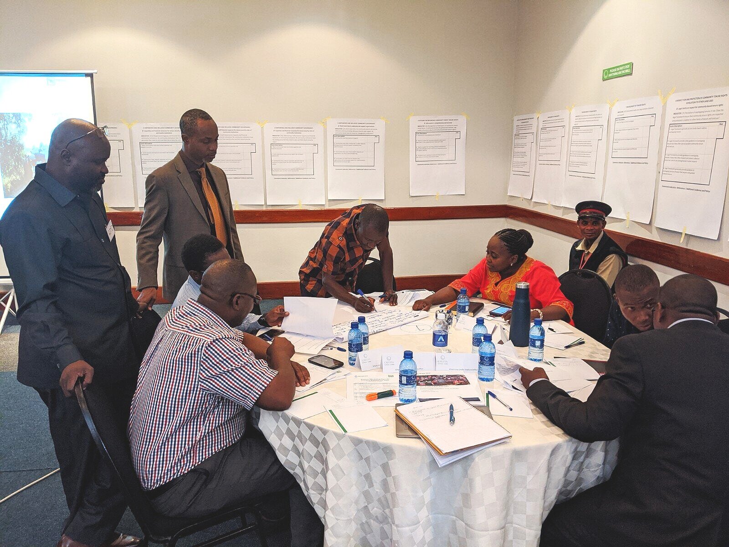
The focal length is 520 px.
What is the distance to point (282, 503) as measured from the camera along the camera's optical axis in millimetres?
1887

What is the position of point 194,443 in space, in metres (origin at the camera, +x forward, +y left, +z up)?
(1.65, 0.55, -0.55)

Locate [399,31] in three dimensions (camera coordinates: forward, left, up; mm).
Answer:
(4953, -340, 2324)

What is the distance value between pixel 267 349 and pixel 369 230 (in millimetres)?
1044

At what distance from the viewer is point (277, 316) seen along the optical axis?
2547 mm

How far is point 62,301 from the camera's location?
2033 mm

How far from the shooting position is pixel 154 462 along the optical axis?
1.61 m

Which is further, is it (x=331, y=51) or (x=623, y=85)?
(x=331, y=51)

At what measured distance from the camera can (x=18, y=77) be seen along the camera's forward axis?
4.43 meters

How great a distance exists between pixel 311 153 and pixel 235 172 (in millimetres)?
767

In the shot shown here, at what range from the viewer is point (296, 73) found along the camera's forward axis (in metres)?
4.90

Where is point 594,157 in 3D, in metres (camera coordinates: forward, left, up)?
(3.90, -1.75, 0.88)

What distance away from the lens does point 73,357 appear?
181cm

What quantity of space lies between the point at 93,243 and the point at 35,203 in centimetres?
25

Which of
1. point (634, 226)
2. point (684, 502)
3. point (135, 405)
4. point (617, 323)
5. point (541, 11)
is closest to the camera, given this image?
point (684, 502)

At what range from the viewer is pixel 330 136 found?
5.05m

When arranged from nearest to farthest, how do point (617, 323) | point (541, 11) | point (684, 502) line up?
1. point (684, 502)
2. point (617, 323)
3. point (541, 11)

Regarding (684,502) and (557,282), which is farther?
(557,282)

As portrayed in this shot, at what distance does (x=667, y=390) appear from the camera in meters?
1.36

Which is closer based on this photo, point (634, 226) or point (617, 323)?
point (617, 323)

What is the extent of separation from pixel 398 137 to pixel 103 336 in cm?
371

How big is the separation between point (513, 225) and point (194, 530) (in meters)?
4.48

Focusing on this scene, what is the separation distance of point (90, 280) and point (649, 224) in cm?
329
